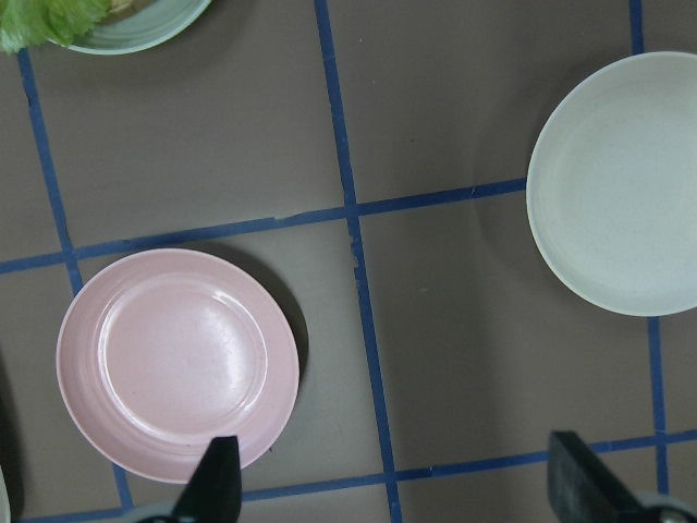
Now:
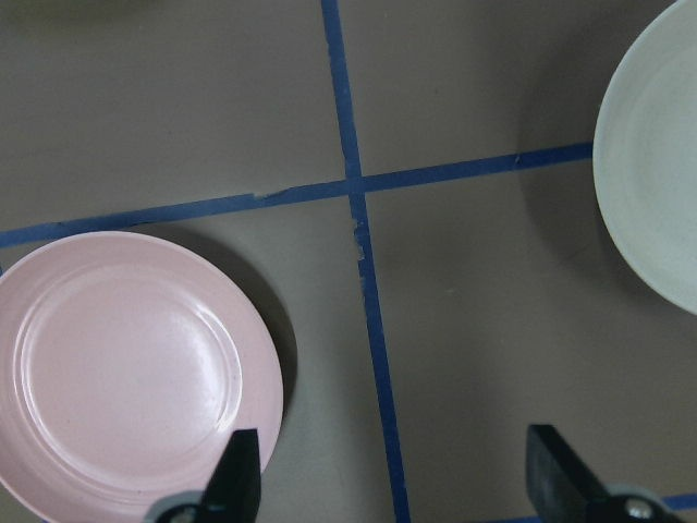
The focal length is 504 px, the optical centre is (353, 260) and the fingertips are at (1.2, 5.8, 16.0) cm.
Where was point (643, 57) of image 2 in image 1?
[565, 115]
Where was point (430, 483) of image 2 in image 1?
[409, 436]
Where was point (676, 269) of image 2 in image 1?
[590, 273]
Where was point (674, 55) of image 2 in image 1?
[590, 113]
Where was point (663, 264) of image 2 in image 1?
[580, 269]
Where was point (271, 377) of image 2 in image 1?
[289, 357]
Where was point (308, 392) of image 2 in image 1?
[317, 368]
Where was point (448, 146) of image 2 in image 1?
[421, 181]
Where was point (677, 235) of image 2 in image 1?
[593, 247]
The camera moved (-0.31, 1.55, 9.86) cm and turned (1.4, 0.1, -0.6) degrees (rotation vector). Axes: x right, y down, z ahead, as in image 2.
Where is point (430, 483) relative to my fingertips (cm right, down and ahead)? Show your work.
Same point in image 1: (409, 436)
Lens distortion: small
Without the rotation = (409, 436) rotated by (-1.4, -0.1, 0.6) degrees = (407, 450)
Shift in y = 450 - 483 = -33 px
Pixels from centre = 450 - 260 = 190 px
Depth = (focal length · move down - pixels from centre · move ahead) / shift = (504 · 1.55 - 190 · 9.86) / (-33) = (781.2 - 1873.4) / (-33) = -1092.2 / (-33) = 33.1 cm
Right of the camera = (x - centre x) · depth / focal length = (430 - 353) · 33.1 / 504 = 5.1 cm
Down from the camera = (y - centre y) · depth / focal length = (483 - 260) · 33.1 / 504 = 14.6 cm
From the fingertips = (right, down, depth) - fingertips = (5.1, 14.6, 33.1) - (1.2, 5.8, 16.0) = (3.9, 8.8, 17.1) cm
Would the fingertips close on that exact spot? no
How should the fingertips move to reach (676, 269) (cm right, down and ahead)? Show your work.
Same point in image 1: (590, 273)
Lens distortion: small
Without the rotation = (590, 273) rotated by (-1.4, -0.1, 0.6) degrees = (589, 288)
Shift in x = 589 - 676 = -87 px
Pixels from centre = 589 - 353 = 236 px
Depth = (focal length · move right - pixels from centre · move ahead) / shift = (504 · (-0.31) - 236 · 9.86) / (-87) = (-156.24 - 2326.96) / (-87) = -2483.2 / (-87) = 28.5 cm
Right of the camera = (x - centre x) · depth / focal length = (676 - 353) · 28.5 / 504 = 18.3 cm
Down from the camera = (y - centre y) · depth / focal length = (269 - 260) · 28.5 / 504 = 0.5 cm
From the fingertips = (right, down, depth) - fingertips = (18.3, 0.5, 28.5) - (1.2, 5.8, 16.0) = (17.1, -5.3, 12.5) cm
Would the fingertips close on that exact spot? no
